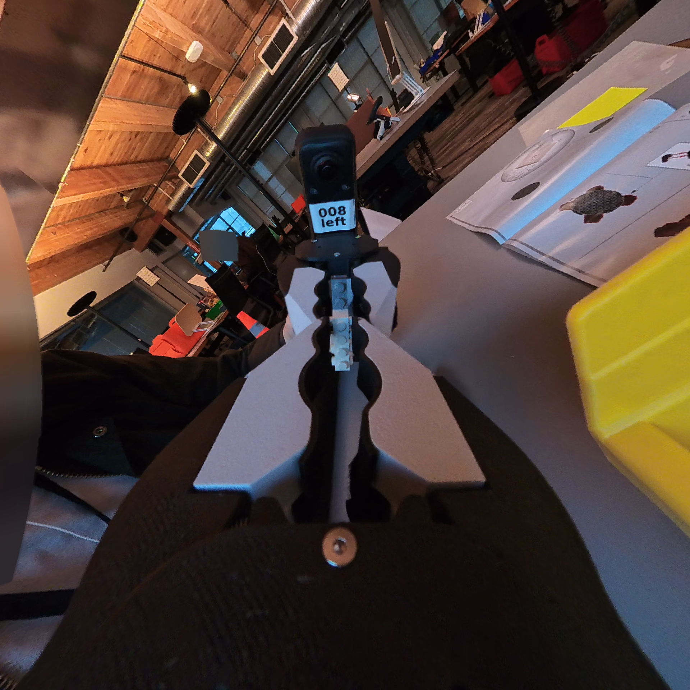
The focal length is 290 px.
How far is the grey plate near (340, 295) from me, looking through this camera? Measure in mm. A rough figure will do.

176

What's nearer the camera in this picture, the white lego plate near (341, 345) or the grey table near (467, 298)?

white lego plate

Say the depth of the point at (653, 584). Measure in mm. A rough figure will do.

110

How far is the point at (400, 193) from where the picture was taken? Measure in mm. A rough figure will do.

1668

Compute the depth of the open instruction booklet near (597, 194) in camera coordinates. Measure in mm. A rough figure will do.

262

Camera distance of the point at (440, 4)? Measure in mm. A rough figure will do.

4979

how far apart the grey table near (467, 298) and the open instruction booklet near (597, 194)
Measure in mm. A rough figure will do.

140

In the actual world, the grey plate near (340, 295) is how far from the white lego plate near (341, 345)? Measure in mm. A rough figure will do.

40

